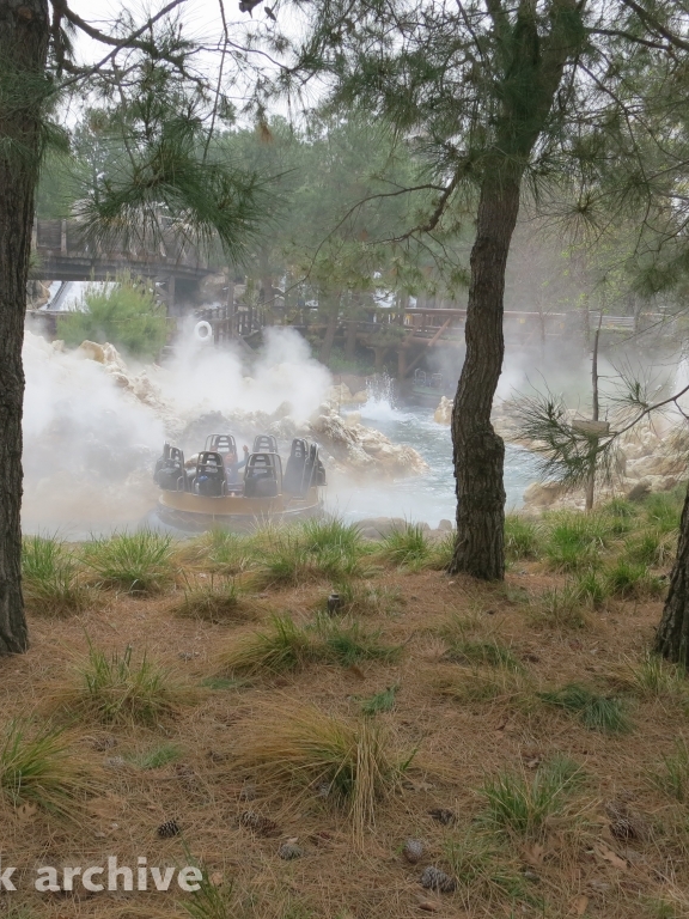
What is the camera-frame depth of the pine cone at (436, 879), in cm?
170.0
